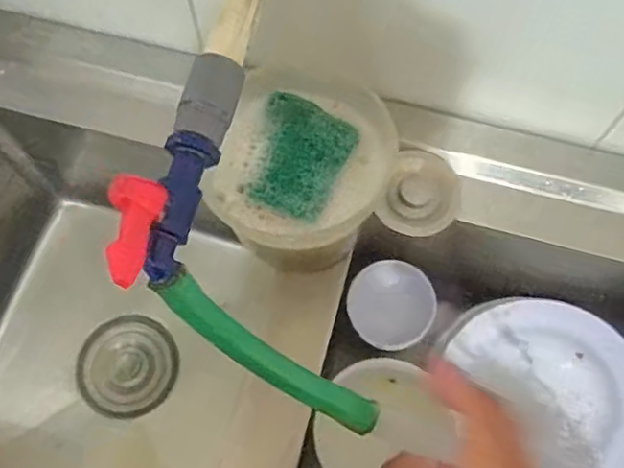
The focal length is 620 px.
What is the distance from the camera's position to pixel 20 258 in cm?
76.7

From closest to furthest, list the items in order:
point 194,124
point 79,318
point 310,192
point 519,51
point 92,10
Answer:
point 194,124, point 310,192, point 519,51, point 92,10, point 79,318

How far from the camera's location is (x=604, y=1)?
1.728ft

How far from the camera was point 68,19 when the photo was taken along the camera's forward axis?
0.65m

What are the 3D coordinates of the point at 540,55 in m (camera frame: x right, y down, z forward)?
(0.205, -0.161, 0.560)

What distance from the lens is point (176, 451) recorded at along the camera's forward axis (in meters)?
0.76

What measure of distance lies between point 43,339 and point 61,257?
0.333ft

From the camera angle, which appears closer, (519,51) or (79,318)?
(519,51)

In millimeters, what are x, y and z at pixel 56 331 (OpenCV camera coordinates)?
(-315, 120, 764)

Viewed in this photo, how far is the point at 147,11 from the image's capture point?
26.07 inches

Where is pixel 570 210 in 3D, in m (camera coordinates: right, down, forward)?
(0.250, -0.023, 0.601)

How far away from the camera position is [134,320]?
78.2 centimetres

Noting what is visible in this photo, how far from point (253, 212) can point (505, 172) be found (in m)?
0.25

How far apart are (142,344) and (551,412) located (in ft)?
1.63

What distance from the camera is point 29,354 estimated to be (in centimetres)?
75.4

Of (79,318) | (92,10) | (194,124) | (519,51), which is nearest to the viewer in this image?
(194,124)

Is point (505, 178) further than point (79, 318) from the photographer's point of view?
No

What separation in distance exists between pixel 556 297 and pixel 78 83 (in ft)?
1.93

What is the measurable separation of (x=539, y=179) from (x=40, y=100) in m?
0.52

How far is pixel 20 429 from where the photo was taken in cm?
70.7

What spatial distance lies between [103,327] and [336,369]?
1.014ft

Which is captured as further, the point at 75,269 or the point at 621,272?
the point at 75,269

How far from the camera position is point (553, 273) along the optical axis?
2.321 ft
